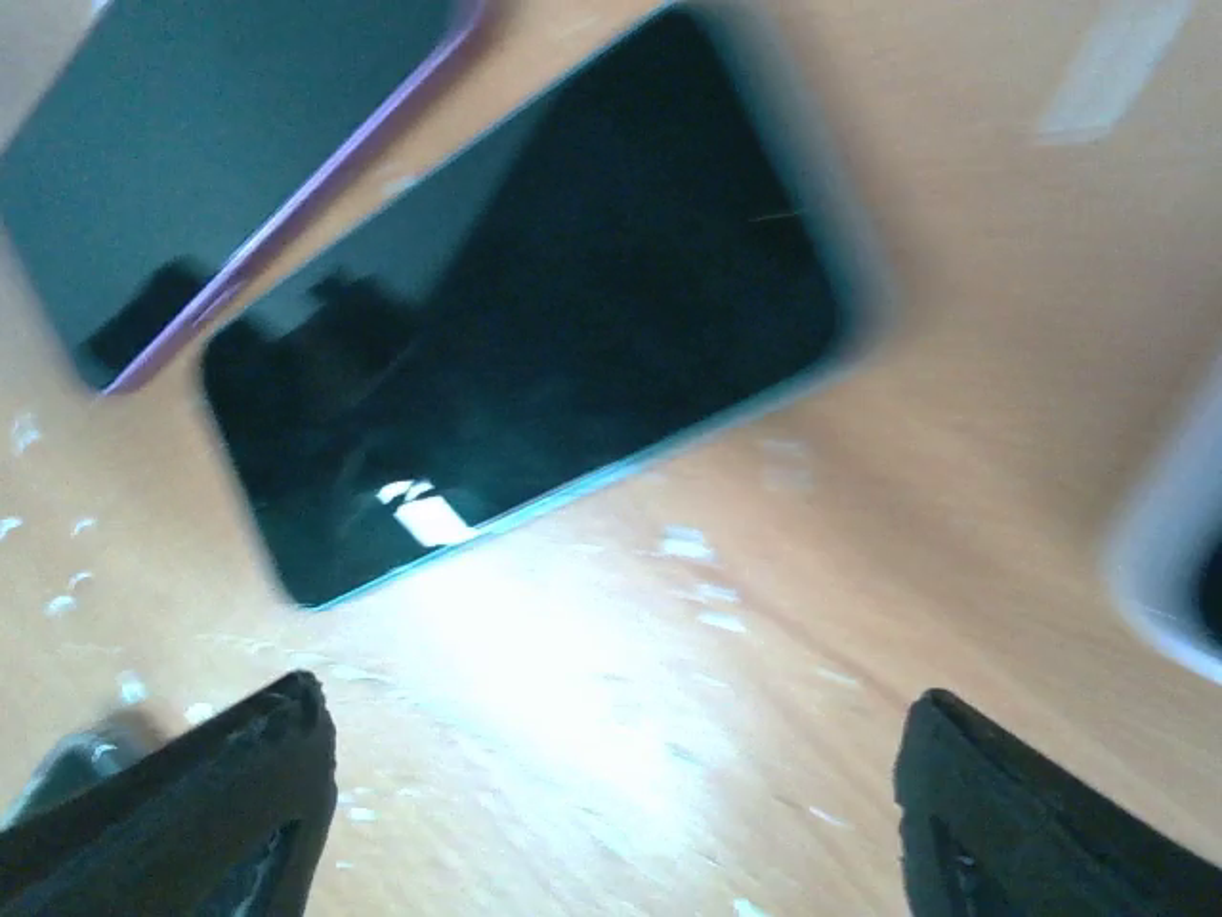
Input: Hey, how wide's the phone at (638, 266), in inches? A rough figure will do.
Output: 3in
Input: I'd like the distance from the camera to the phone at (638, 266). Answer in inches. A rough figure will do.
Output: 5in
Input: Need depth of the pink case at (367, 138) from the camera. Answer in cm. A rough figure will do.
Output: 16cm
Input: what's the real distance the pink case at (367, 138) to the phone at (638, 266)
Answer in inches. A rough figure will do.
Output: 3in
